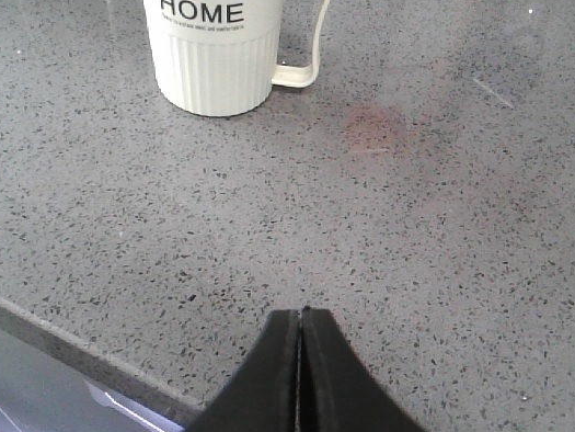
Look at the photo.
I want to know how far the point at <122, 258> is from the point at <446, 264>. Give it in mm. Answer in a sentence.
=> The distance from the point at <122, 258> to the point at <446, 264> is 161 millimeters.
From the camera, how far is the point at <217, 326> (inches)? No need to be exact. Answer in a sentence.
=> Looking through the camera, the point at <217, 326> is about 10 inches away.
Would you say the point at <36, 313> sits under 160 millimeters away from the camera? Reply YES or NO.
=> NO.
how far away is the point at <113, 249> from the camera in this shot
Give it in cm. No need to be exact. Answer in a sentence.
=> The point at <113, 249> appears at a camera distance of 26 centimeters.
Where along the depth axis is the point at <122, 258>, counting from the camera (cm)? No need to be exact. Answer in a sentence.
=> Seen from the camera, the point at <122, 258> lies at a depth of 26 centimeters.
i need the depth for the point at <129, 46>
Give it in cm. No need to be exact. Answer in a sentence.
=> The point at <129, 46> is at a depth of 37 centimeters.
